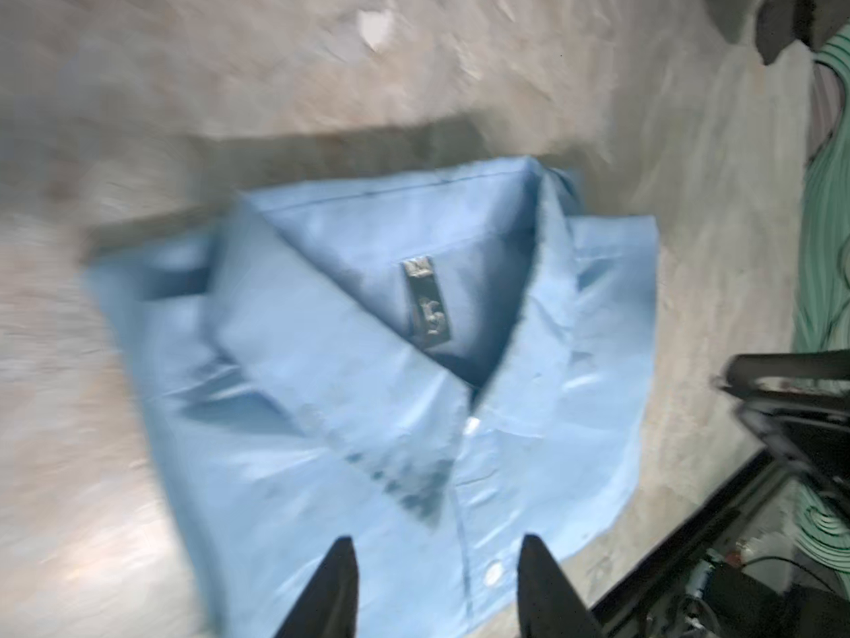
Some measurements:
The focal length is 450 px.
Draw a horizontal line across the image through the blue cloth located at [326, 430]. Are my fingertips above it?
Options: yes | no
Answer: no
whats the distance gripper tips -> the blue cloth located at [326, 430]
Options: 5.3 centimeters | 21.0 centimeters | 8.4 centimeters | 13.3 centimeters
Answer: 8.4 centimeters
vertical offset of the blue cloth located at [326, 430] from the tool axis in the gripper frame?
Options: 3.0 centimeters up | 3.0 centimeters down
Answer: 3.0 centimeters down
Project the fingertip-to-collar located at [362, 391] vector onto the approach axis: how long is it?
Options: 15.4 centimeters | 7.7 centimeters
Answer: 7.7 centimeters
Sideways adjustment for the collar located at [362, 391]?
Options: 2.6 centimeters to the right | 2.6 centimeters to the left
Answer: 2.6 centimeters to the left
